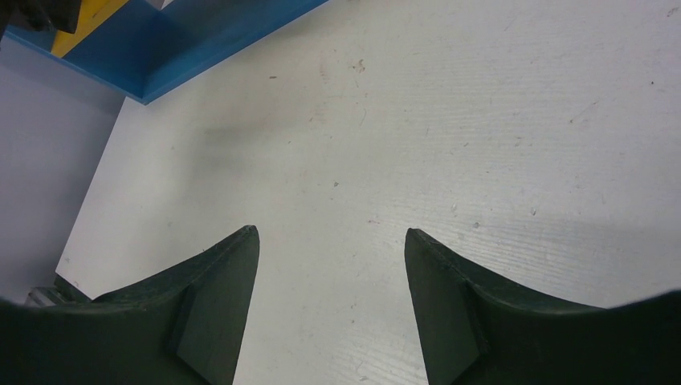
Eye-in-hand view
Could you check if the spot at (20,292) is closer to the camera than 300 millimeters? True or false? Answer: false
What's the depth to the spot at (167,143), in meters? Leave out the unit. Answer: 0.521
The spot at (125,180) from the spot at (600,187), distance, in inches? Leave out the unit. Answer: 24.0
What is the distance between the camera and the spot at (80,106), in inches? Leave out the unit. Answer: 25.0
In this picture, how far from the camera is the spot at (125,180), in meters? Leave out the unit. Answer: 0.557
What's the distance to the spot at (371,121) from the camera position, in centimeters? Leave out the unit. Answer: 32.8
